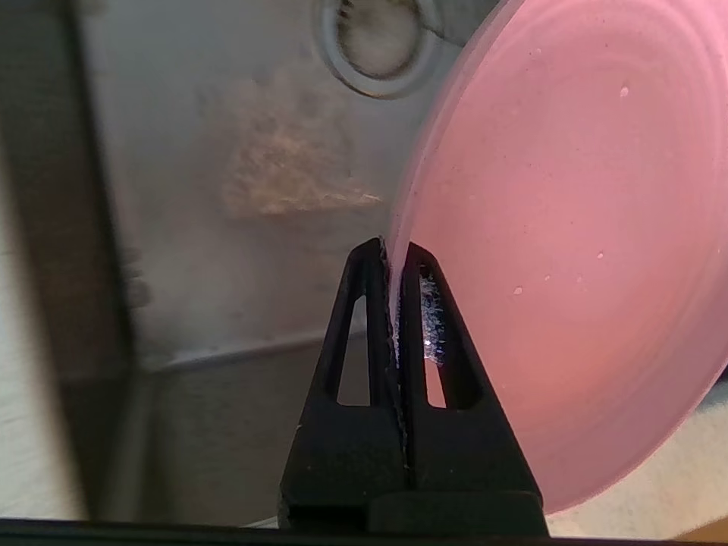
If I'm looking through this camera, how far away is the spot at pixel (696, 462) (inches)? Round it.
about 15 in

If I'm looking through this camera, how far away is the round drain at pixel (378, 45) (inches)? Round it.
about 16 in

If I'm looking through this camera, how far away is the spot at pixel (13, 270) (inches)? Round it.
about 7 in

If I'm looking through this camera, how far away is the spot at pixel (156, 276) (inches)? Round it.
about 15 in

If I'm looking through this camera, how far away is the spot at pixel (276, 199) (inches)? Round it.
about 16 in

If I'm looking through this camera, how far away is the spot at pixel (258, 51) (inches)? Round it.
about 15 in

